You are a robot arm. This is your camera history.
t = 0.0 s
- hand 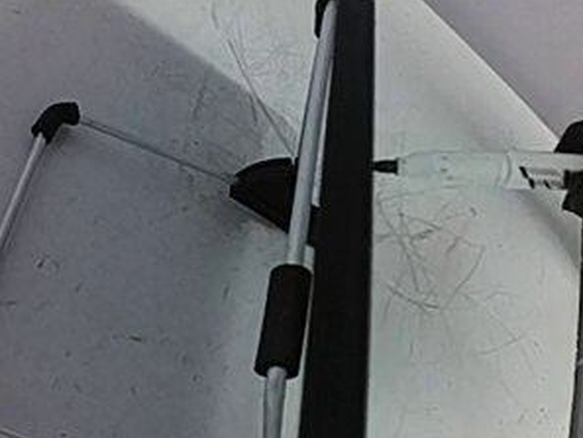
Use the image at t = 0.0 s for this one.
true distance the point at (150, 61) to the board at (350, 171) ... 0.307 m.
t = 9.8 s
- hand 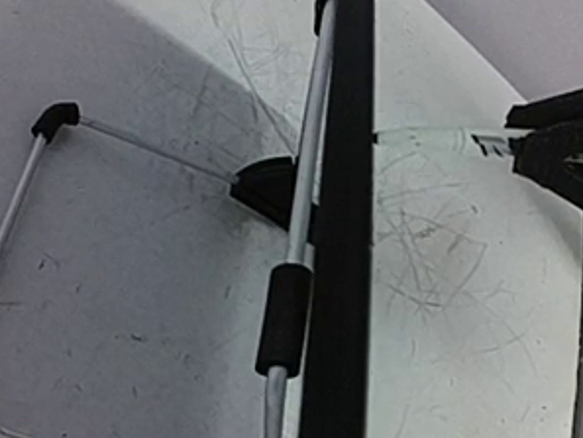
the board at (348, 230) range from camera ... 0.073 m.
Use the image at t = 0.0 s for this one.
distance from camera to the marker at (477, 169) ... 0.166 m.
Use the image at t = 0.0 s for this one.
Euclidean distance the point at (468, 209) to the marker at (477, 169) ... 0.316 m.
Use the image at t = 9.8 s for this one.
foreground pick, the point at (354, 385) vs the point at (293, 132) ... The point at (354, 385).
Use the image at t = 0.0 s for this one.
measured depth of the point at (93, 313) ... 0.265 m.
